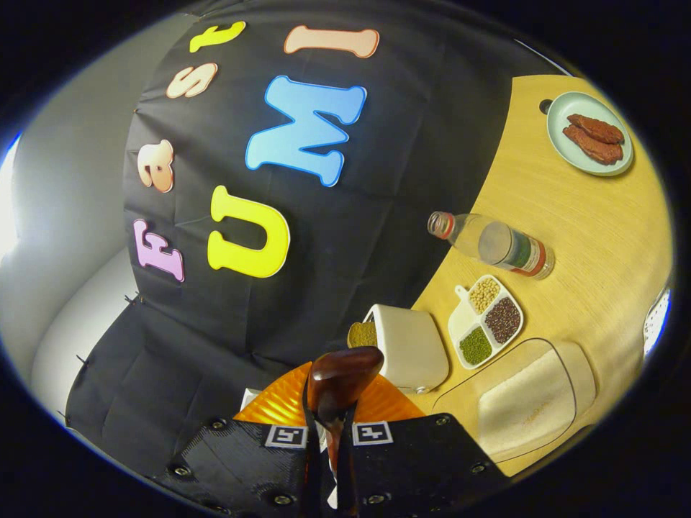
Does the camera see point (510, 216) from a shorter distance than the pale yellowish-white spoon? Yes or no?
I can't find the pale yellowish-white spoon in this picture.

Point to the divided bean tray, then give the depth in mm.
(488, 321), 348 millimeters

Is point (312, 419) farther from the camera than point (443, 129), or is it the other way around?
Point (443, 129).

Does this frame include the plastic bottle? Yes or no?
Yes.

